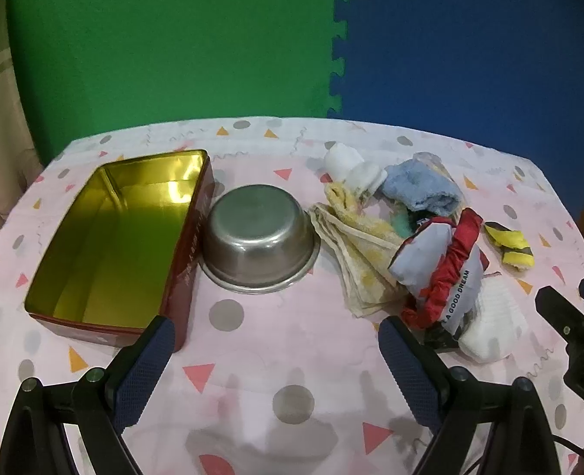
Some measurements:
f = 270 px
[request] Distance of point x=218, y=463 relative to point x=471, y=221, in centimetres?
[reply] approximately 27.8 centimetres
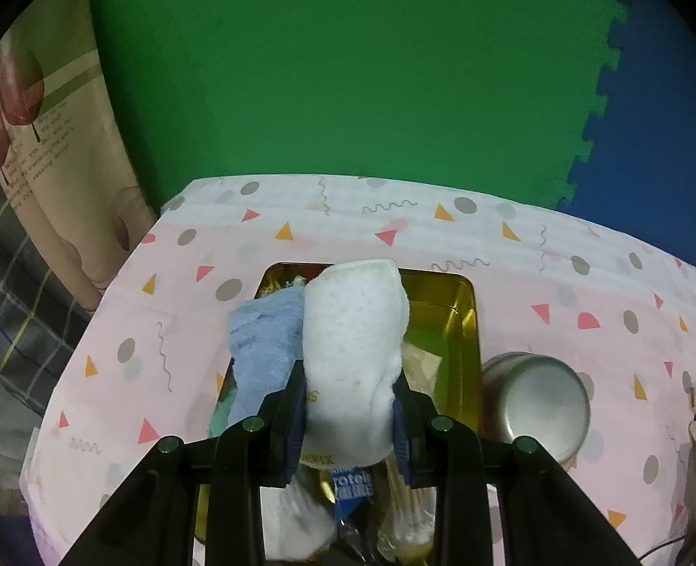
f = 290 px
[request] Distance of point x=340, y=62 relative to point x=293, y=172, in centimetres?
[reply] approximately 19.1 centimetres
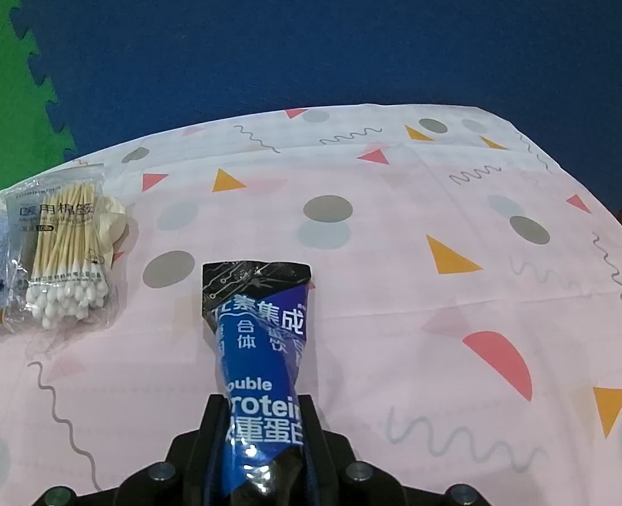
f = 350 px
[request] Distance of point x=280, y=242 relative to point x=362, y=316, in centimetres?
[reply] approximately 6.9 centimetres
